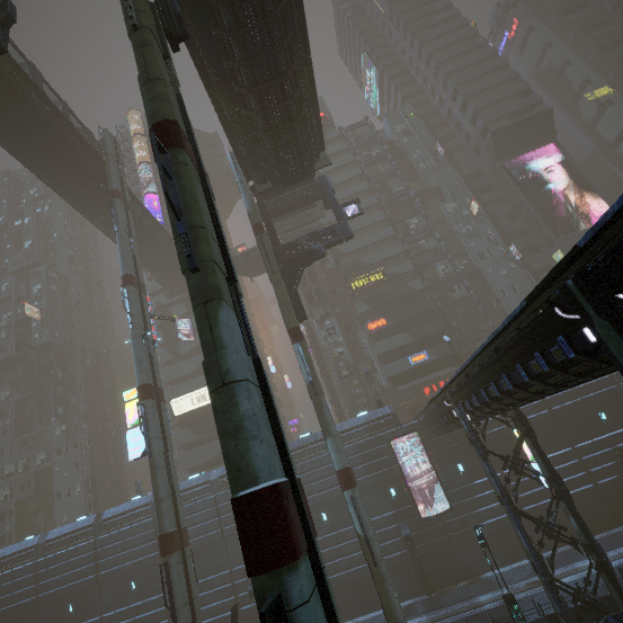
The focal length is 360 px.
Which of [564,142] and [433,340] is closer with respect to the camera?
[433,340]

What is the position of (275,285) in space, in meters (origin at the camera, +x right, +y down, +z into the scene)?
(-2.52, -1.75, 24.94)

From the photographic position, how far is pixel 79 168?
1276 inches

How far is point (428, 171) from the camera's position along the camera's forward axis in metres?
57.5

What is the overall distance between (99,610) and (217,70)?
4202cm

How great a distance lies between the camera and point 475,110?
181ft

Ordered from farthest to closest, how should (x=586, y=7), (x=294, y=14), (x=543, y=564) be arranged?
(x=586, y=7), (x=294, y=14), (x=543, y=564)

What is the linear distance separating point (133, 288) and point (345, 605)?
2952 cm

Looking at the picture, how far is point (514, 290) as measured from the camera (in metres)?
48.3

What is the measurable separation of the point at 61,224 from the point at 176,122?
7476 cm

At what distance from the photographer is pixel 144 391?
76.1 feet

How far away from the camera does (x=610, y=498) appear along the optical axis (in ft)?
91.7

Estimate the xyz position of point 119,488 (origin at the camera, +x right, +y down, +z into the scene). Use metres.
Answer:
(-30.31, 28.05, 55.42)

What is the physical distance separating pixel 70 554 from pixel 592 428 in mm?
46958

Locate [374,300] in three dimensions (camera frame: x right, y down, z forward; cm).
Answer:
(819, -138, 4736)

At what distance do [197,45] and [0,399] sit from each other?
64375 millimetres

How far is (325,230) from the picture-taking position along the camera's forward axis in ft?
89.9

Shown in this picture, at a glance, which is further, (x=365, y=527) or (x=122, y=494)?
(x=122, y=494)

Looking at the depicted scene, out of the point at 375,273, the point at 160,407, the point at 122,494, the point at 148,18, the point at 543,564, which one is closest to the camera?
the point at 148,18

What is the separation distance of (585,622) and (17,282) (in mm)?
80253

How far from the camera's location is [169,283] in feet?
168

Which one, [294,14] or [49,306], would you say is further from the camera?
[49,306]

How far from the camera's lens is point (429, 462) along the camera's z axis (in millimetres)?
30184
